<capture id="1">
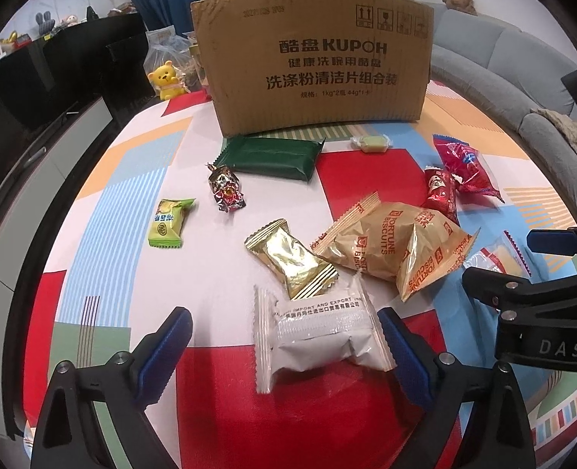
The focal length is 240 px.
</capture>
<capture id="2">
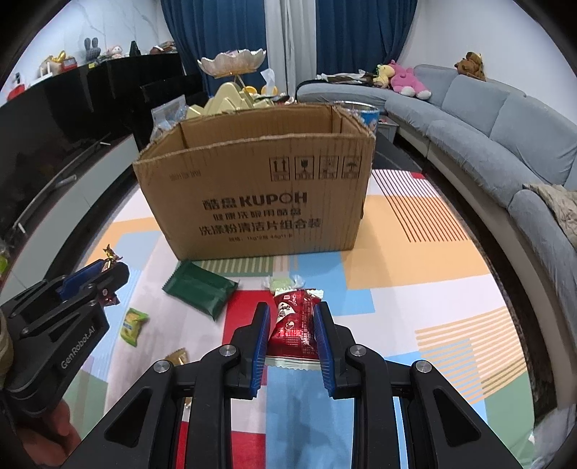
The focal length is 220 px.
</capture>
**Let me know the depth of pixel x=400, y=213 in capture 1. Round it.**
Roughly 11 cm.

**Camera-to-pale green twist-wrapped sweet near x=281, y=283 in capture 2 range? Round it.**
Roughly 24 cm.

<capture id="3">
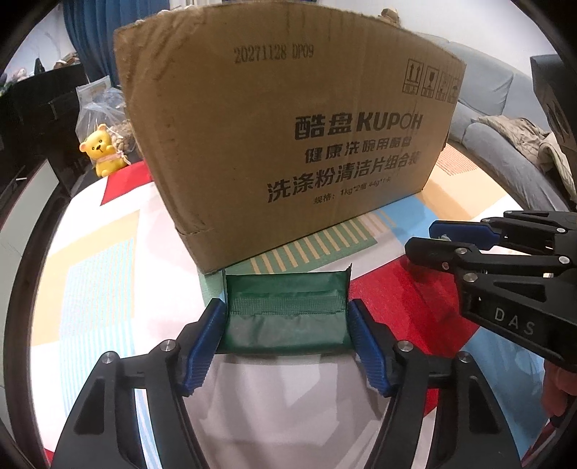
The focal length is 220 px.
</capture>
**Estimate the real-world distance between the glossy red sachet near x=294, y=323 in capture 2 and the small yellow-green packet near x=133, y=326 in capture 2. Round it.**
Roughly 21 cm.

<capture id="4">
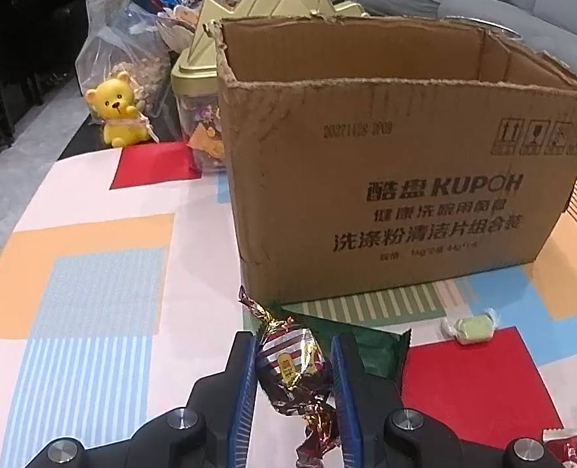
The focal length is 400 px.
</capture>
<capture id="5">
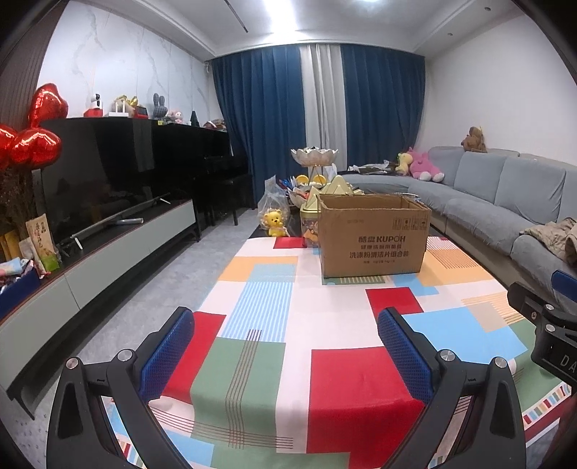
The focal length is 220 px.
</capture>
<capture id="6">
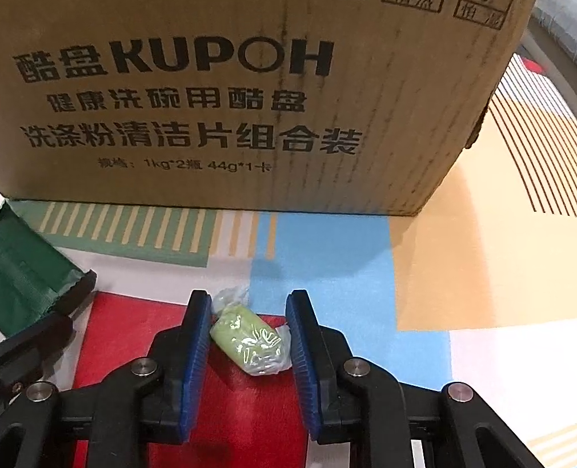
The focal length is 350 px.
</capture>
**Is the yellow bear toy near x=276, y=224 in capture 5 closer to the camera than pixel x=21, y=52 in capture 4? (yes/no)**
Yes.

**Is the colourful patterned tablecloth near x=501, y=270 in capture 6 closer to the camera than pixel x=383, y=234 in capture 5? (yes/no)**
Yes.

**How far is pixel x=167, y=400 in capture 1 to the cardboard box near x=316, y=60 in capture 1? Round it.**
Roughly 27 cm.

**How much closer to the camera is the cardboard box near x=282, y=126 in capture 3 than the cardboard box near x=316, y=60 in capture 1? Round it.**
8 cm.

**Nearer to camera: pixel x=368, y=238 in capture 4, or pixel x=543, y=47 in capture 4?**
Pixel x=368, y=238 in capture 4.

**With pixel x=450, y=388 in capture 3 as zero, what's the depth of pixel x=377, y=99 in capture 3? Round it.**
Roughly 4 cm.

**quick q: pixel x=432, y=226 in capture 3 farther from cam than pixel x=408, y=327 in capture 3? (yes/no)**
Yes.

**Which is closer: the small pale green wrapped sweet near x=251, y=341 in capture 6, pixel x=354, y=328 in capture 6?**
The small pale green wrapped sweet near x=251, y=341 in capture 6.

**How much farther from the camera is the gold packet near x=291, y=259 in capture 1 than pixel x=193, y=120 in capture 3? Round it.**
6 cm.

